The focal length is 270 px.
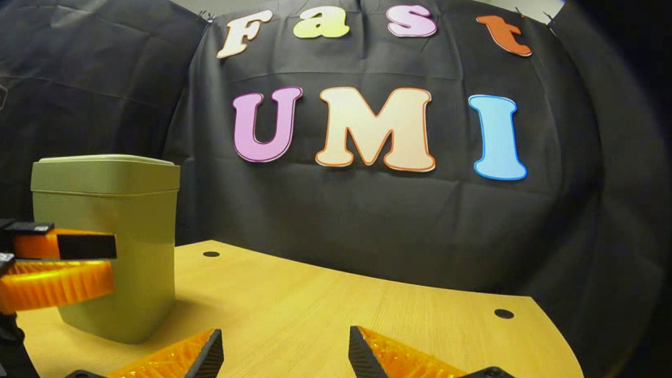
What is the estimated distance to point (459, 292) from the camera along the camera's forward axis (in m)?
0.621

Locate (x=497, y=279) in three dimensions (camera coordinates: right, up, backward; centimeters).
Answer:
(48.6, -25.4, -62.4)

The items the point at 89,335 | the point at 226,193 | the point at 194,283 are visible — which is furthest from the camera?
the point at 226,193

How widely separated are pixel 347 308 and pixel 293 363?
0.738 feet

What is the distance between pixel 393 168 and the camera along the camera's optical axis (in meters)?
0.752

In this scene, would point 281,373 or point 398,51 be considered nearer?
point 281,373

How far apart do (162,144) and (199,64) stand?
500 millimetres

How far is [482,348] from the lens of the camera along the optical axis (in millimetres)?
319

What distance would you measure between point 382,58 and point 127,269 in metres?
0.923

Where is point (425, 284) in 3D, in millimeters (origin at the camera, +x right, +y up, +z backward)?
(270, -291, -688)

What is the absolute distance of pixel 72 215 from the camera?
19.4 cm

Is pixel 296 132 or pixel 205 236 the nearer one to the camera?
pixel 296 132

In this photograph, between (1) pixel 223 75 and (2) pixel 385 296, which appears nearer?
(2) pixel 385 296

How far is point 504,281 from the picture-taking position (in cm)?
61.7

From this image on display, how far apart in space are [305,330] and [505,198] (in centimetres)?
63.8

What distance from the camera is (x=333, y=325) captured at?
15.58 inches

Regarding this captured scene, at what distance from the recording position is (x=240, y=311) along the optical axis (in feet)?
1.308

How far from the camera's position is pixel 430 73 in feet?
2.409

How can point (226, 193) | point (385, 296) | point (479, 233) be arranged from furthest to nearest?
1. point (226, 193)
2. point (479, 233)
3. point (385, 296)

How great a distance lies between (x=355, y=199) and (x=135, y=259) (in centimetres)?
61.7

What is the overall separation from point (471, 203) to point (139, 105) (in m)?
1.275

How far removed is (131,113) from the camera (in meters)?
0.829

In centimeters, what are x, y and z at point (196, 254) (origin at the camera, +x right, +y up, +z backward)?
(-43.7, -22.7, -73.3)
